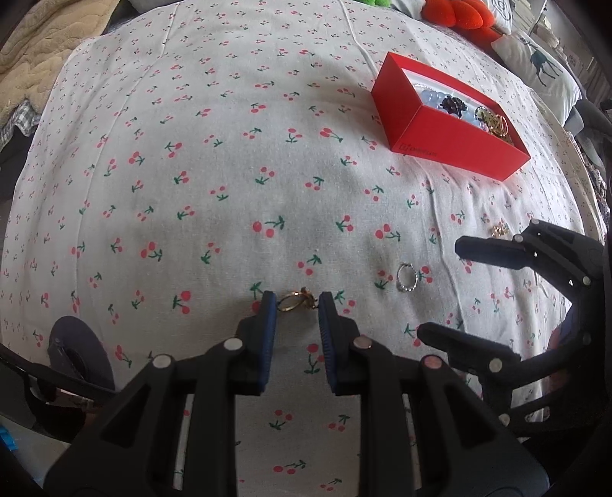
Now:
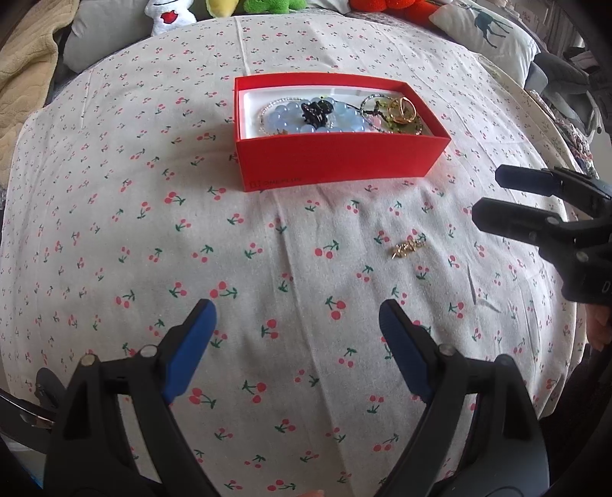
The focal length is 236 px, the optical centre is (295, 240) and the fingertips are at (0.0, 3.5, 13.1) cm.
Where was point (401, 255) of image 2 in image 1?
[496, 235]
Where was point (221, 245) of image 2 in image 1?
[390, 189]
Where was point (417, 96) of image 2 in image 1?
[506, 116]
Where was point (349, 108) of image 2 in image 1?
[469, 111]
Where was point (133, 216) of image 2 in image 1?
[278, 138]
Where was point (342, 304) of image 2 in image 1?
[470, 262]
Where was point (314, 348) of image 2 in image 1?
[459, 294]
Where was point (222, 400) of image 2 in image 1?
[387, 345]
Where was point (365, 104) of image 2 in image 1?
[477, 112]
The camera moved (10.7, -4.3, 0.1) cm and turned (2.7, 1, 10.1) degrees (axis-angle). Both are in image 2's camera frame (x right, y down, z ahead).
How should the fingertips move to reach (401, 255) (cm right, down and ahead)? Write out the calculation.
In image 1: (496, 235)
Lens distortion: too large to triangulate
Depth by eye ≈ 17.0 cm
Right of the camera ≈ 8.2 cm
Down from the camera ≈ 1.2 cm
Offset = (right, down, depth) − fingertips = (8.2, 1.2, 17.0) − (0.0, 3.5, 13.1) = (8.2, -2.3, 3.9) cm
Would closing now pinch that exact spot? no
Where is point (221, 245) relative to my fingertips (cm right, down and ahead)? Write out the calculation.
In image 1: (390, 189)
Lens distortion: small
Corrected for the turn = (390, 189) rotated by (-2.7, -1, -10.1) degrees = (375, 186)
Disparity in x = 375 − 221 = 154 px
Pixels from centre = 375 − 295 = 80 px
Depth = (focal length × move right − pixels from centre × move ahead) ÷ disparity = (236 × 10.7 − 80 × 0.1) ÷ 154 = (2525.2 − 8) ÷ 154 = 2517.2 ÷ 154 = 16.3 cm
Right of the camera ≈ -5.3 cm
Down from the camera ≈ 0.4 cm
Offset = (right, down, depth) − fingertips = (-5.3, 0.4, 16.3) − (0.0, 3.5, 13.1) = (-5.3, -3.1, 3.2) cm
Would closing now pinch that exact spot? no
